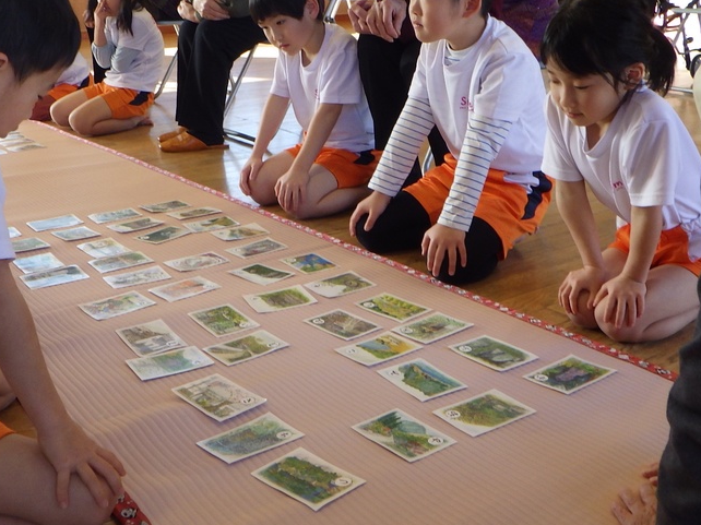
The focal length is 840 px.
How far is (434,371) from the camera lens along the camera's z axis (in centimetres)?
157

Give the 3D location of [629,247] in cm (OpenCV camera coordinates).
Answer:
(60, -3, 181)

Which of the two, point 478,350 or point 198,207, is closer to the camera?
point 478,350

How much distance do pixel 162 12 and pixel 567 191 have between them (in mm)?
2865

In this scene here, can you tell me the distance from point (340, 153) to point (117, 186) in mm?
839

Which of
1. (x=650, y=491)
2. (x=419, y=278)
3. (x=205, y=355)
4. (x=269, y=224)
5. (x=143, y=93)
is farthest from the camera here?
(x=143, y=93)

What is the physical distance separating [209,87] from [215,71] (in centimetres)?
8

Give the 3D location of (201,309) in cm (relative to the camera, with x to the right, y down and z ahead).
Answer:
(-33, 10, 186)

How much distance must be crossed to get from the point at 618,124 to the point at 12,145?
8.98 ft

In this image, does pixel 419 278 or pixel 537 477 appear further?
pixel 419 278

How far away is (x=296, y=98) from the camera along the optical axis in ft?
9.21

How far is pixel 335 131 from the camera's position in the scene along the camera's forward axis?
272 cm

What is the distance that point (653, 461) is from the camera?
4.28 feet

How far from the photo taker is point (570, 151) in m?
1.85

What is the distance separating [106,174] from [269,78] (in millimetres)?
2705

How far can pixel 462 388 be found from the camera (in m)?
1.52

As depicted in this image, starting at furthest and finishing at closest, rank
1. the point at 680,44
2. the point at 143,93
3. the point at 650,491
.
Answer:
the point at 680,44 → the point at 143,93 → the point at 650,491

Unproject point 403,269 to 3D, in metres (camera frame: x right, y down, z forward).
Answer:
(0.13, 0.02, 2.11)

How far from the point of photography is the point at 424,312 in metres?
1.85

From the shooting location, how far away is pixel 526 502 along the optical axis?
122cm

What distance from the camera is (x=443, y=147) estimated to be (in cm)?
263

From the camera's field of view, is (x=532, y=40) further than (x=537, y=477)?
Yes

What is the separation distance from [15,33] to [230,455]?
0.70m
